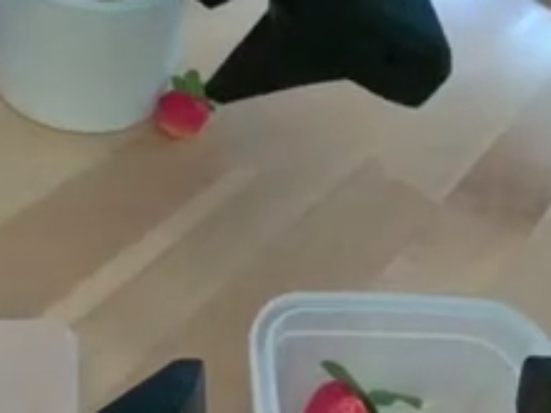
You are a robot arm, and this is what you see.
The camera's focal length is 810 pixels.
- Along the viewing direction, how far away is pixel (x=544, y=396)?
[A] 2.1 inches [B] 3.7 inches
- [B] 3.7 inches
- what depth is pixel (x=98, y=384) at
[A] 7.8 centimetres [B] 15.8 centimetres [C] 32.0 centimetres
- [C] 32.0 centimetres
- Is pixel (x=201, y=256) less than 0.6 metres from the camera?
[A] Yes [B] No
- [A] Yes
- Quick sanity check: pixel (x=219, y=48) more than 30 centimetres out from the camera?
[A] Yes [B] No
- [A] Yes
